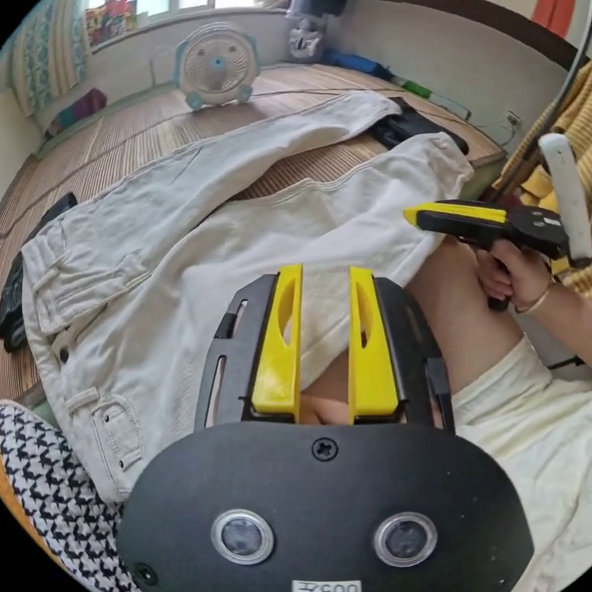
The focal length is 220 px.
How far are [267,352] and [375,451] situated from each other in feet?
0.16

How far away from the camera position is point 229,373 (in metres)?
0.07

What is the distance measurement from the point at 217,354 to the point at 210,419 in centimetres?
2.5

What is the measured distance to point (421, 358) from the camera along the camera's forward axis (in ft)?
0.23

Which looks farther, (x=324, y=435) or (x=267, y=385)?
(x=267, y=385)

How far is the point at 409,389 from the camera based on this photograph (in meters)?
0.06

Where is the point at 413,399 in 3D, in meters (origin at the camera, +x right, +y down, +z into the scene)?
(0.037, 0.034, 0.061)

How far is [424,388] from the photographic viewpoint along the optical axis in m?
0.06

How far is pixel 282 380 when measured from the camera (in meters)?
0.07

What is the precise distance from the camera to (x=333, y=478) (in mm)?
43

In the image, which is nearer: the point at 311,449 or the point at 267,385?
the point at 311,449

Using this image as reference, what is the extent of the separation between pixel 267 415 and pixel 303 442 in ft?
0.07

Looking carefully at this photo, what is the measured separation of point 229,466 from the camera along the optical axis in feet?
0.15

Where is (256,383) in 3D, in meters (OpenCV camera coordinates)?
(-0.014, 0.029, 0.073)

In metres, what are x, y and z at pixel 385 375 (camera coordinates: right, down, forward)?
(0.030, 0.028, 0.069)

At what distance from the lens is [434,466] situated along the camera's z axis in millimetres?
39

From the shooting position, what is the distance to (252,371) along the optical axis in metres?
0.07

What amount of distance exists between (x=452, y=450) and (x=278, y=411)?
53 millimetres

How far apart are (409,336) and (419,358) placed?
1.0 centimetres

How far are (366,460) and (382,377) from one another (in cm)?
3.1
